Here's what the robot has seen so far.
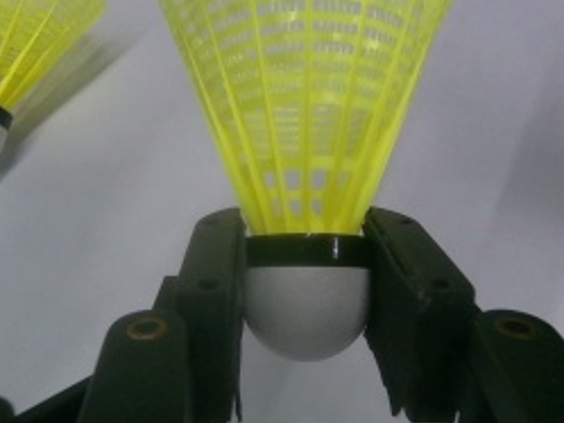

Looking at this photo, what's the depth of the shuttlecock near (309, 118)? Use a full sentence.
Relative to the camera, the shuttlecock near (309, 118) sits at a depth of 74 mm.
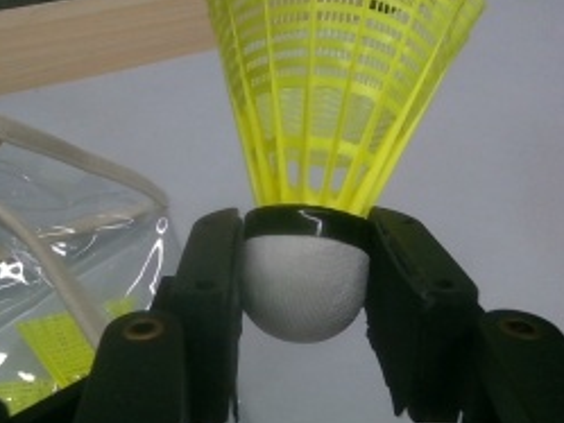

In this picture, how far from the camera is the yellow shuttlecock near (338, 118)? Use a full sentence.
The camera is separated from the yellow shuttlecock near (338, 118) by 82 mm.
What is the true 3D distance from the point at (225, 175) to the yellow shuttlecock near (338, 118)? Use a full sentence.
distance from the point at (225, 175) to the yellow shuttlecock near (338, 118) is roughly 288 mm
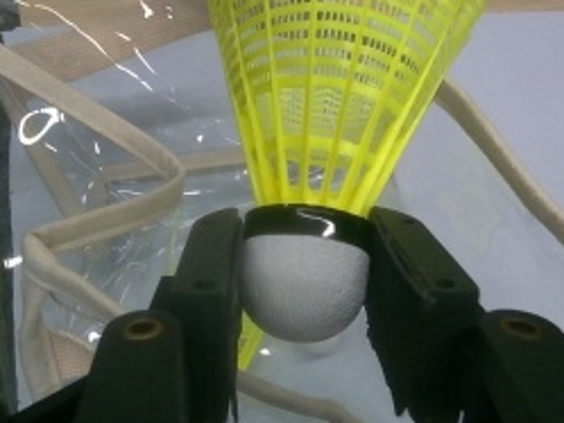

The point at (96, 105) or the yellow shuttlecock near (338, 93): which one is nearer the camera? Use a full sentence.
Comparing how far the point at (96, 105) and the yellow shuttlecock near (338, 93) are from the camera, the nearer is the yellow shuttlecock near (338, 93).
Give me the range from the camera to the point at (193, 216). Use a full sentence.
Relative to the camera, the point at (193, 216) sits at a depth of 316 mm.
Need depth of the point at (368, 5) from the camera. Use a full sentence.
The photo places the point at (368, 5) at a depth of 80 mm.
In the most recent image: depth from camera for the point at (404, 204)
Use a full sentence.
Seen from the camera, the point at (404, 204) lies at a depth of 351 mm.
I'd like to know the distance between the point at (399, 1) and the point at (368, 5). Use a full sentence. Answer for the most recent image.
The real-world distance between the point at (399, 1) and the point at (368, 5) is approximately 5 mm.
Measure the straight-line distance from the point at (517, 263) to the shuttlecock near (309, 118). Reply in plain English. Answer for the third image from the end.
Straight-line distance, the point at (517, 263) to the shuttlecock near (309, 118): 195 mm.
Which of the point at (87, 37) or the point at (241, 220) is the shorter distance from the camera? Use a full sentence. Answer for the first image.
For the point at (87, 37) versus the point at (241, 220), closer to the camera is the point at (241, 220).
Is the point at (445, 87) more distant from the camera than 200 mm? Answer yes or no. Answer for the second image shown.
Yes.
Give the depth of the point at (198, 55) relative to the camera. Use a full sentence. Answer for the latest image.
The point at (198, 55) sits 356 mm from the camera.
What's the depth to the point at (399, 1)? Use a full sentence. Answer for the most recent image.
The distance between the lens and the point at (399, 1) is 80 mm.
